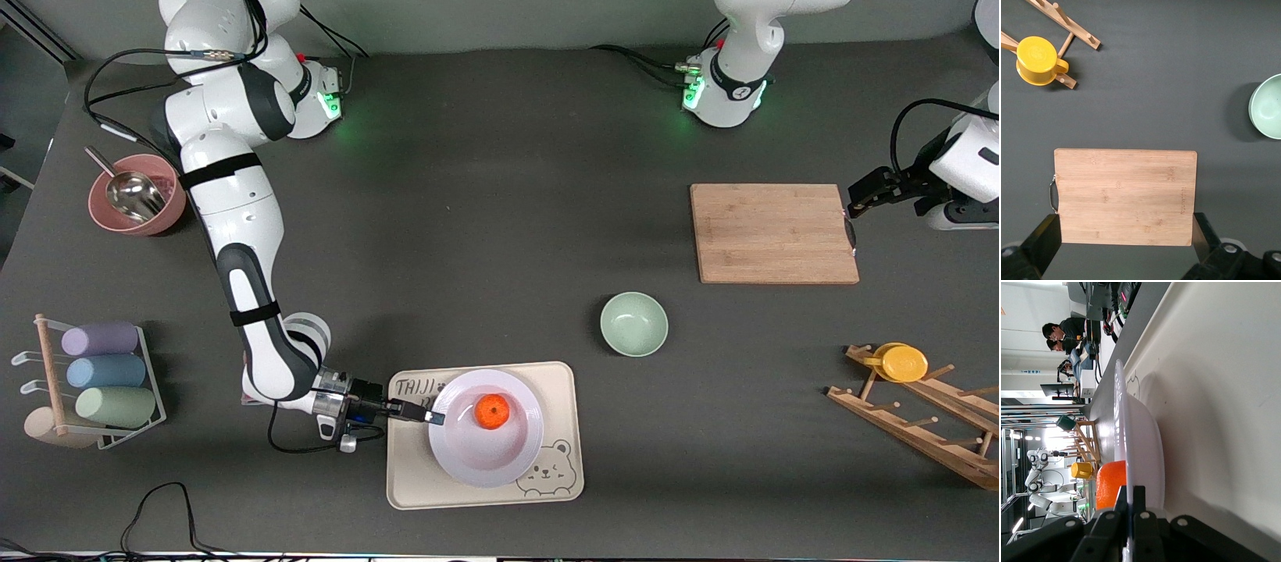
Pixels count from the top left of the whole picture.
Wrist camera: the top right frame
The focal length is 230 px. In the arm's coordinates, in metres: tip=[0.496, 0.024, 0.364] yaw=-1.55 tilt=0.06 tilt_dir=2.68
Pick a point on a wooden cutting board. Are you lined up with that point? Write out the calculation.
Wooden cutting board: pixel (1126, 195)
Spot straight below the gripper: (1141, 147)
Gap right in the image ≈ -0.038 m
Gap up in the image ≈ -0.113 m
Image right, in the arm's axes = (cos(yaw), sin(yaw)) = (cos(-1.55), sin(-1.55)) = (0.021, -1.000)
Image up, in the arm's axes = (-sin(yaw), cos(yaw)) = (1.000, 0.021)
Move = gap right × image right + gap up × image up = -0.038 × (0.021, -1.000) + (-0.113) × (1.000, 0.021) = (-0.114, 0.036) m
Target = tip + move = (0.496, 0.024) + (-0.114, 0.036) = (0.382, 0.060) m
Distance to move = √((-0.114)² + 0.036²) = 0.120 m
Lined up (within 0.02 m)? 0.120 ≥ 0.02, so no
